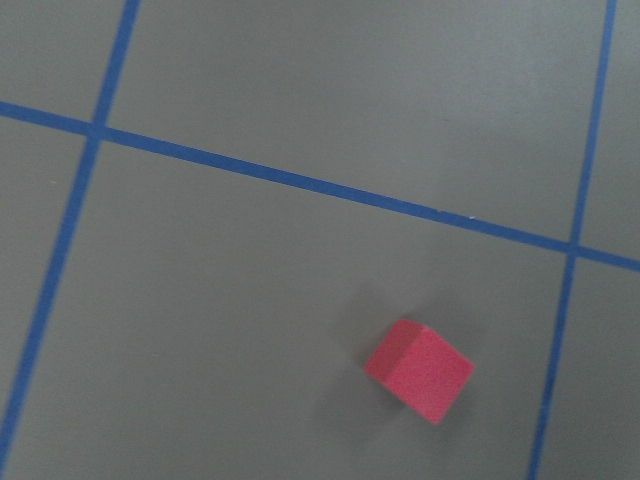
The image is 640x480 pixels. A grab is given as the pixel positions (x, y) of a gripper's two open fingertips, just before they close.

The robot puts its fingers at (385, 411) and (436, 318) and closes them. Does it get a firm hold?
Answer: Yes

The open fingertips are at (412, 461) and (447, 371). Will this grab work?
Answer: No

